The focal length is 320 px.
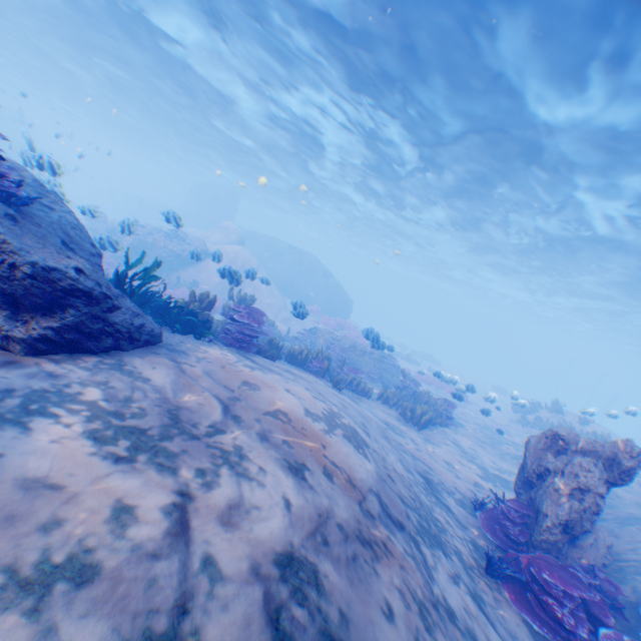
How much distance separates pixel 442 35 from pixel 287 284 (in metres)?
23.7

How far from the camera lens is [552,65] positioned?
10.1 m

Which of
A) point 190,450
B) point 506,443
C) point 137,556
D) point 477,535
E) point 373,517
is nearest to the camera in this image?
point 137,556

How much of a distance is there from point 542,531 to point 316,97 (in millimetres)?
19725

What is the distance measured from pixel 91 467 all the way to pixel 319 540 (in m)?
1.98

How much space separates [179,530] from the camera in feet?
7.34

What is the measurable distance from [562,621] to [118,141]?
6680 centimetres

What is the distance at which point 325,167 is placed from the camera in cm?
2639

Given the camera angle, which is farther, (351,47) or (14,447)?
(351,47)

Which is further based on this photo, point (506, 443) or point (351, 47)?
point (506, 443)

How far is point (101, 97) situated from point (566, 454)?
44660 millimetres

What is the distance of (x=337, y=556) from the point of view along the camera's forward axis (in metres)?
2.86

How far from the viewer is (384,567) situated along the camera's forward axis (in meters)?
3.25

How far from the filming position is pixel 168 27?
16203 millimetres

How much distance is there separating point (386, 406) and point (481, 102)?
12791 mm

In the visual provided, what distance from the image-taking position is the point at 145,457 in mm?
2746

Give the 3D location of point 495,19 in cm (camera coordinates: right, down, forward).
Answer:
(515, -887, 945)

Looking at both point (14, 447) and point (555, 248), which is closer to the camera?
point (14, 447)

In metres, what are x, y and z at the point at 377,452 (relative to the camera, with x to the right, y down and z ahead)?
(1.06, 2.46, 5.98)

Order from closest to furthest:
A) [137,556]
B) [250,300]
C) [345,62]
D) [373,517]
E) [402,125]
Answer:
[137,556], [373,517], [250,300], [345,62], [402,125]

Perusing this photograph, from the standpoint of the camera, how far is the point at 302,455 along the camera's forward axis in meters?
3.86

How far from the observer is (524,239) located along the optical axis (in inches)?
965

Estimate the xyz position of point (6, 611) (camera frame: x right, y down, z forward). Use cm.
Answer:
(-147, 136, 150)
